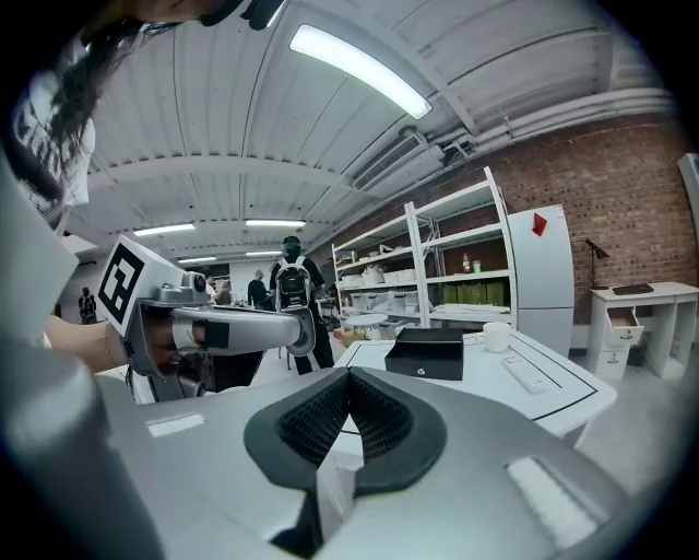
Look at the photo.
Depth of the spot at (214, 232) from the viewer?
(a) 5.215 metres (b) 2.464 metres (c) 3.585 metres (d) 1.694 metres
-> (c)
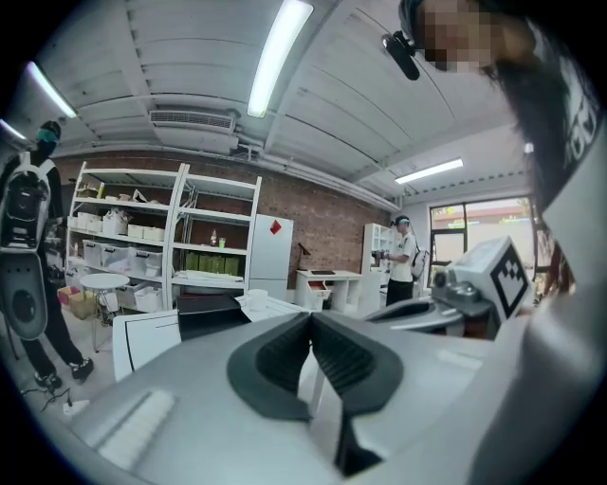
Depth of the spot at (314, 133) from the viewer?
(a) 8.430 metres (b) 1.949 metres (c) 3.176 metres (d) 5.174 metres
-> (b)
